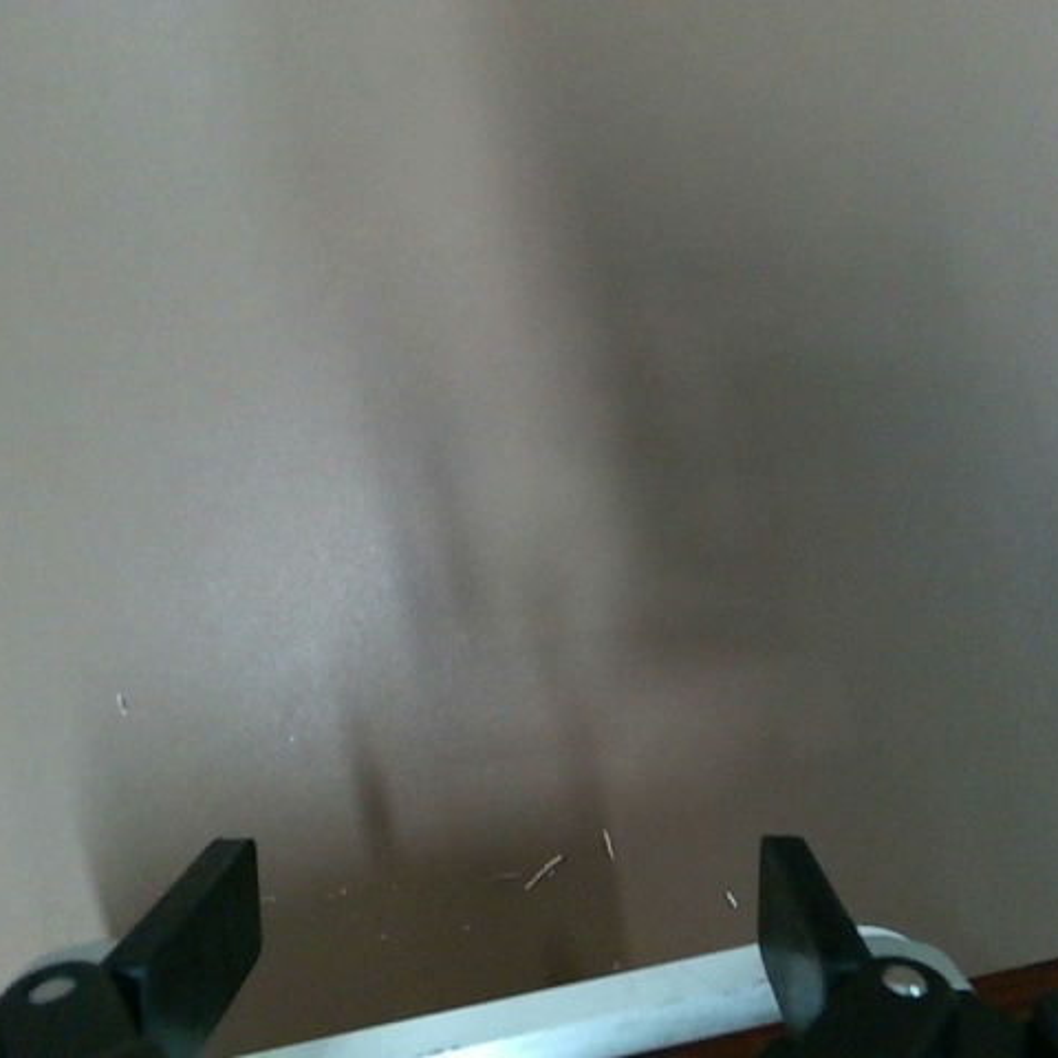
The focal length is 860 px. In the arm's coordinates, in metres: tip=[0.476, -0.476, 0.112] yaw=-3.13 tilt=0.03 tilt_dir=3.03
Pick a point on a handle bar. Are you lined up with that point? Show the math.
Handle bar: pixel (580, 1012)
Spot straight below the gripper: (522, 692)
Error right in the image ~ 0.012 m
Error up in the image ~ -0.015 m
Image right, in the arm's axes = (cos(yaw), sin(yaw)) = (cos(-3.13), sin(-3.13)) = (-1.000, -0.012)
Image up, in the arm's axes = (-sin(yaw), cos(yaw)) = (0.012, -1.000)
Move = error right * image right + error up * image up = 0.012 * (-1.000, -0.012) + (-0.015) * (0.012, -1.000) = (-0.012, 0.015) m
Goal = tip + move = (0.476, -0.476) + (-0.012, 0.015) = (0.464, -0.461) m
Distance to move = sqrt((-0.012)**2 + 0.015**2) = 0.019 m
Lined up (within 0.02 m)? 0.019 < 0.02, so yes
